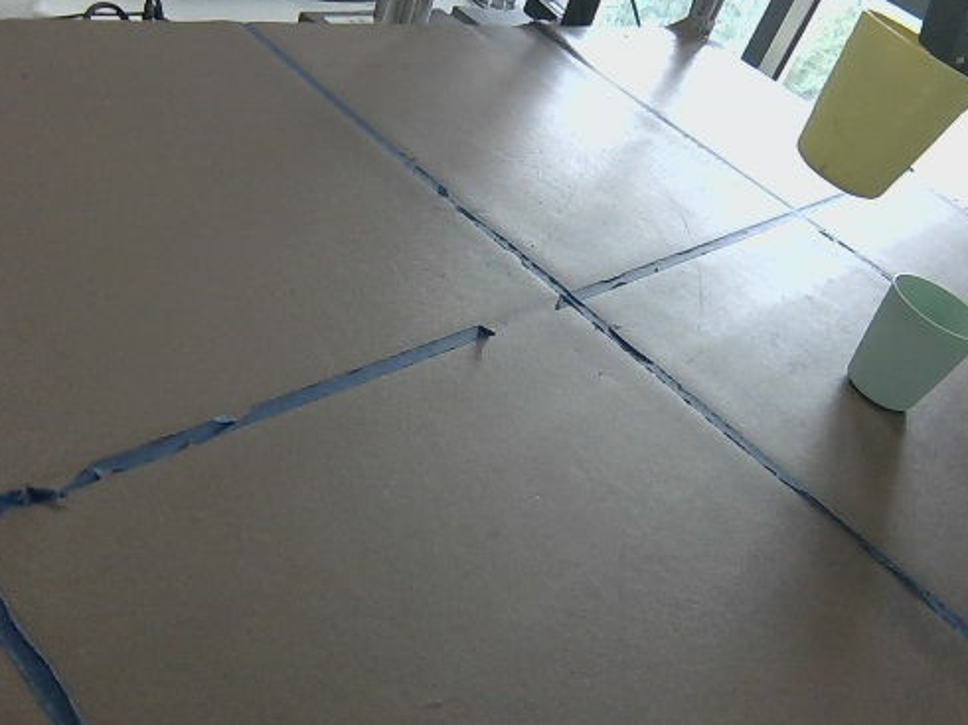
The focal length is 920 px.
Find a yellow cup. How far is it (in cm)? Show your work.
Position in the image: (889, 97)
Edges: (828, 181), (924, 50)
Span in pixels = sqrt((924 - 828)^2 + (181 - 50)^2) = 162 px
Physical span ≈ 8.4 cm
Distance = focal length * physical span / span in pixels = 920 * 8.4 / 162 = 47.7 cm
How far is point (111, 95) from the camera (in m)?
0.615
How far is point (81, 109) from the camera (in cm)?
58.9
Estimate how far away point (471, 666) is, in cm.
37.9
